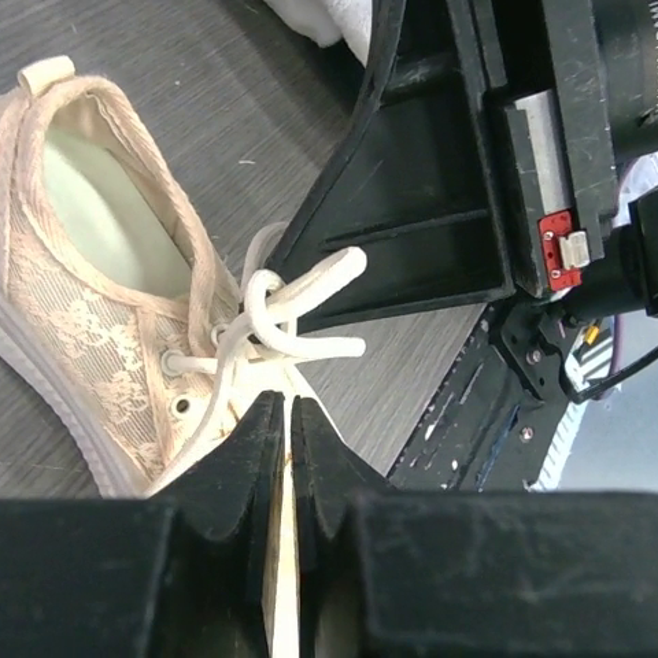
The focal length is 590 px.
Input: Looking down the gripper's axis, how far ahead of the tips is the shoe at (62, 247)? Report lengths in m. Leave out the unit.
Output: 0.045
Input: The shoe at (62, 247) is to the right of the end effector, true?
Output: no
